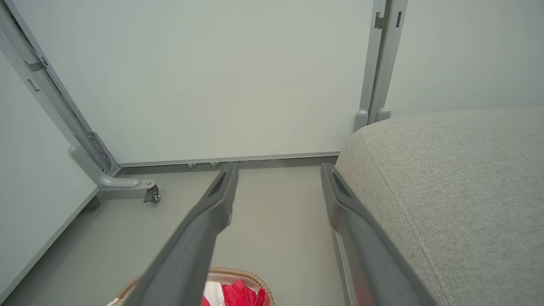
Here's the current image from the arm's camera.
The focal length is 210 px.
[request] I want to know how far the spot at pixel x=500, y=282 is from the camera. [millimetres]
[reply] 155
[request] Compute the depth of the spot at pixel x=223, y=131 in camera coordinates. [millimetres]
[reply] 697
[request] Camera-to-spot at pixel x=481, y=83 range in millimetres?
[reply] 562
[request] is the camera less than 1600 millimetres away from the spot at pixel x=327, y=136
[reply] yep
